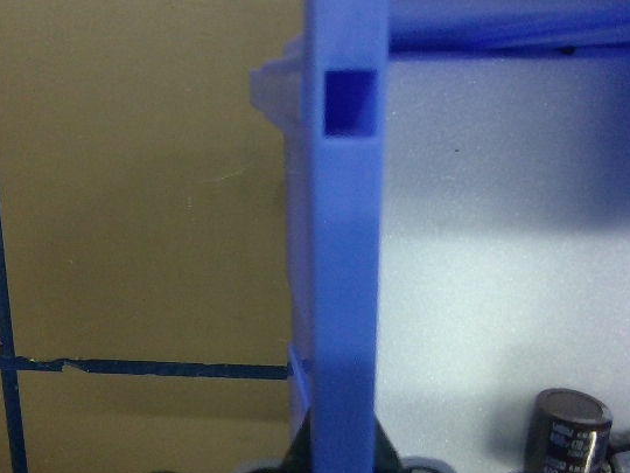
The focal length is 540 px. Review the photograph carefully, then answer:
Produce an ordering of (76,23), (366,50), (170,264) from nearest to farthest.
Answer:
1. (366,50)
2. (76,23)
3. (170,264)

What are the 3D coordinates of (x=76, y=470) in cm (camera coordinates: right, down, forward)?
(-16.4, 16.1, 36.5)

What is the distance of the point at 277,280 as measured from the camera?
0.337m

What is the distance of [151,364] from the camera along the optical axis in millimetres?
347

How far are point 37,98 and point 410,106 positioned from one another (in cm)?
21.0

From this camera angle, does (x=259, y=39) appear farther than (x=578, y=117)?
Yes

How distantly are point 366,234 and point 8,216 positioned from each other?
294 millimetres

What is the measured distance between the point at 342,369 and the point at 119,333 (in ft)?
0.897

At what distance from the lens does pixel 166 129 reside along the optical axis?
0.309 metres

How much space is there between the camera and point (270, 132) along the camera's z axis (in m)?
0.312

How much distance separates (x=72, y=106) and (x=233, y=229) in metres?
0.114

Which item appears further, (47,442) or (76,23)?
(47,442)

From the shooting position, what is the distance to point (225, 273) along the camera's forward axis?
333mm

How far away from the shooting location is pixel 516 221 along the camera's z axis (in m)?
0.248

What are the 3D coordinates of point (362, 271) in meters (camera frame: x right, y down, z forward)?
(0.008, 0.006, 0.096)

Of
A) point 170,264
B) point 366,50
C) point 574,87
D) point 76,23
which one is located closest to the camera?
point 366,50

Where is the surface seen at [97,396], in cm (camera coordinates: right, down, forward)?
(-14.3, 10.5, 35.1)

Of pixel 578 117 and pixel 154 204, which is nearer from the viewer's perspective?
pixel 578 117

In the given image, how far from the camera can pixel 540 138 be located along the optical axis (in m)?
0.238

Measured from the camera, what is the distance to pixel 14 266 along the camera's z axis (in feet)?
1.066

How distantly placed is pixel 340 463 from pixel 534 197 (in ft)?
0.585

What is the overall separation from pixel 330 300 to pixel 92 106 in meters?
0.258

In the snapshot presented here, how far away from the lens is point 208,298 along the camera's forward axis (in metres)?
0.337
